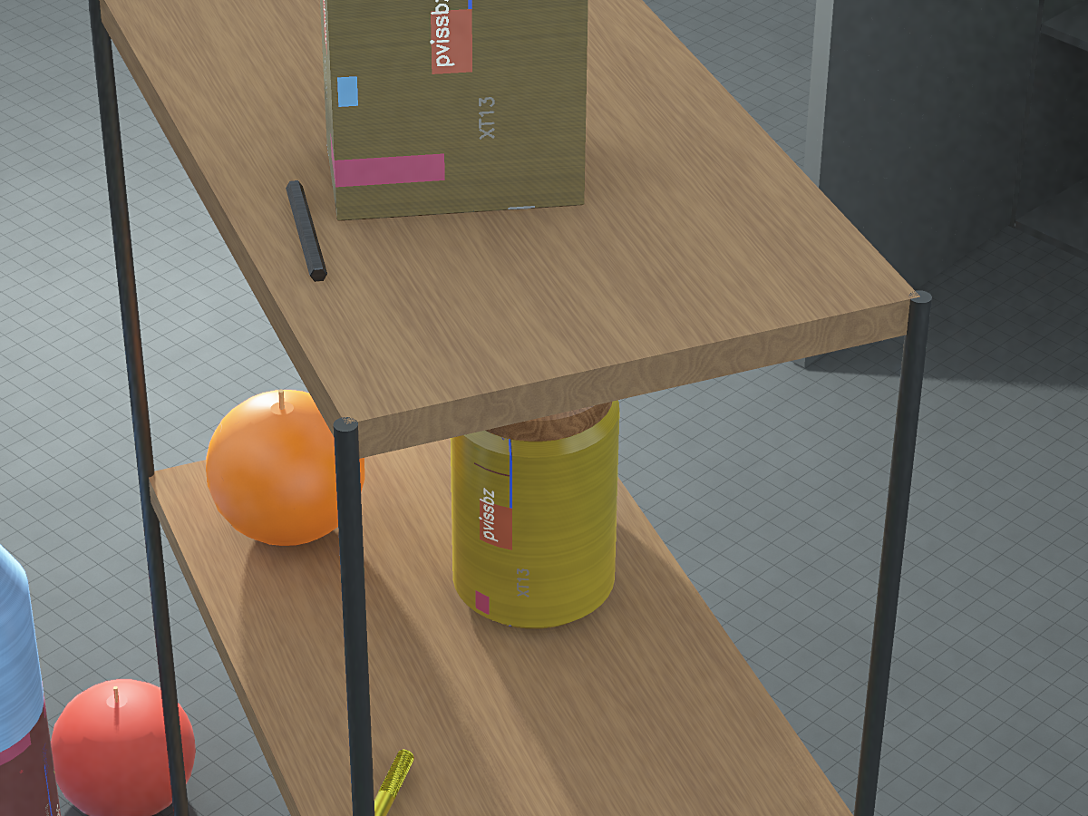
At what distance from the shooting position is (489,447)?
116.2 centimetres

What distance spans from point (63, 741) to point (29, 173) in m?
0.764

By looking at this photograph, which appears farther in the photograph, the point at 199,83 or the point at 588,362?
the point at 199,83

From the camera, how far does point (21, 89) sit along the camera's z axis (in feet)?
7.374

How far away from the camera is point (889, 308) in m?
0.955

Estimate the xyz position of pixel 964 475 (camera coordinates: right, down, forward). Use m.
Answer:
(0.293, 0.047, 1.804)

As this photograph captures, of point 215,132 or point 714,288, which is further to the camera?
point 215,132

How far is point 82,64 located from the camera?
228.5cm

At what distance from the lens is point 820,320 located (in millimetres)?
946

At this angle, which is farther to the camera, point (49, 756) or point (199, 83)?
point (49, 756)

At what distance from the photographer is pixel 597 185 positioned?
1022 millimetres

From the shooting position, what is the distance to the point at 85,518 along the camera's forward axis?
1.758 metres

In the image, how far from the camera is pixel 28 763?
1.368 metres

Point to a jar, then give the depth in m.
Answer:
[537,517], 1.176 m

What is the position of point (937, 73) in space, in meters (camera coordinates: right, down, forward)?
(0.285, -0.243, 1.881)

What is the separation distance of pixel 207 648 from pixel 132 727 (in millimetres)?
172

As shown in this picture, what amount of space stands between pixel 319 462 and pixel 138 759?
32.6 centimetres

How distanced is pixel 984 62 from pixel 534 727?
923 millimetres
